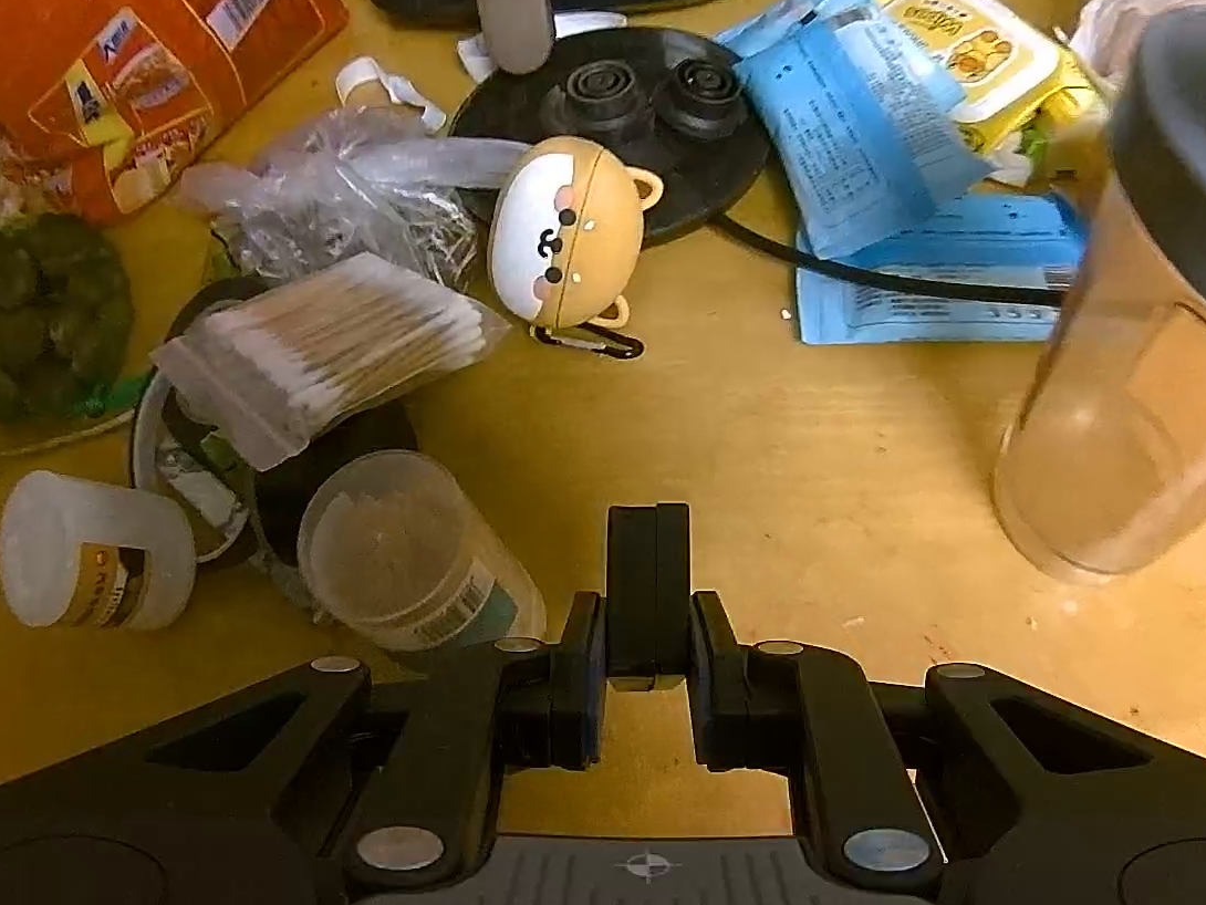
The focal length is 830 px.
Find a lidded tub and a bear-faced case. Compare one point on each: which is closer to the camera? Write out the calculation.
Lidded tub: at (411, 548), depth ≈ 19.5 cm
Bear-faced case: at (565, 238), depth ≈ 27.7 cm
Compare the depths: 19.5 < 27.7
Answer: lidded tub
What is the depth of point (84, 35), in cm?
29.2
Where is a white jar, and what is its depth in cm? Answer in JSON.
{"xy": [89, 548], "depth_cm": 22.1}
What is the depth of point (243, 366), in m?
0.234
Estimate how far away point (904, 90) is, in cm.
29.5
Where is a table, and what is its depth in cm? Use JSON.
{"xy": [875, 436], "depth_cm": 28.2}
